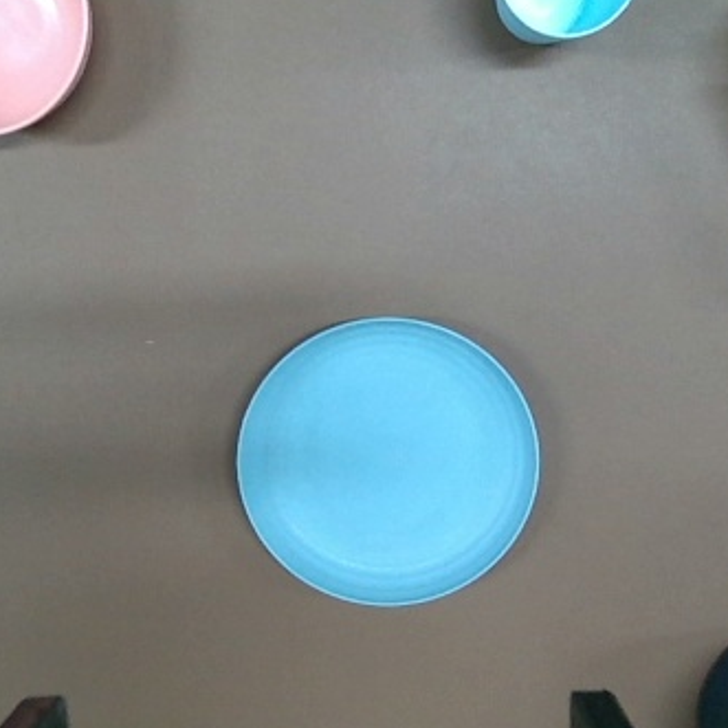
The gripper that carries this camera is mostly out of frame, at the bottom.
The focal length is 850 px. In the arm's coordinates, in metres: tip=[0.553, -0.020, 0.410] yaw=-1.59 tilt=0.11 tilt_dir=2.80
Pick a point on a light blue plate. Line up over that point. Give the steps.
Light blue plate: at (390, 460)
Spot straight below the gripper: (378, 349)
Gap right in the image ≈ 0.007 m
Gap up in the image ≈ -0.078 m
Image right, in the arm's axes = (cos(yaw), sin(yaw)) = (cos(-1.59), sin(-1.59)) = (-0.019, -1.000)
Image up, in the arm's axes = (-sin(yaw), cos(yaw)) = (1.000, -0.019)
Move = gap right · image right + gap up · image up = 0.007 · (-0.019, -1.000) + (-0.078) · (1.000, -0.019) = (-0.078, -0.006) m
Target = tip + move = (0.553, -0.020) + (-0.078, -0.006) = (0.475, -0.026) m
Length of the move = √((-0.078)² + (-0.006)²) = 0.078 m
Lined up to begin with (within 0.02 m)? 0.078 ≥ 0.02, so no
